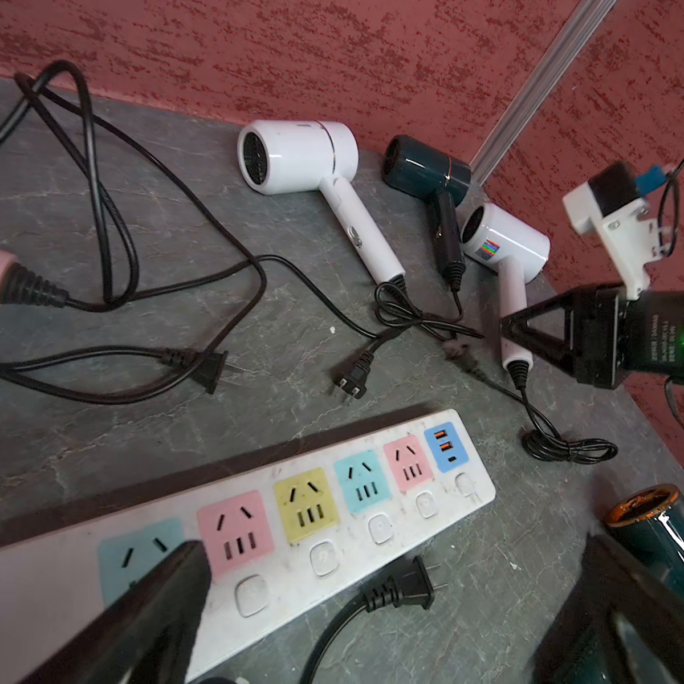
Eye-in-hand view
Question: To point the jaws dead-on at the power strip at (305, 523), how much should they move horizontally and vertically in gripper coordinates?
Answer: Left 5.3 centimeters / down 10.7 centimeters.

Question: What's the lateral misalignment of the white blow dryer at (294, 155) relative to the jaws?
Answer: Left 10.1 centimeters.

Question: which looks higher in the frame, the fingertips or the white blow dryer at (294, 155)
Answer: The white blow dryer at (294, 155).

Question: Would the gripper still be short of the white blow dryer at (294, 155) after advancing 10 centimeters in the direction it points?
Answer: Yes.

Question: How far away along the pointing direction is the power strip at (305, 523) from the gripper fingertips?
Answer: ~9.6 centimeters.

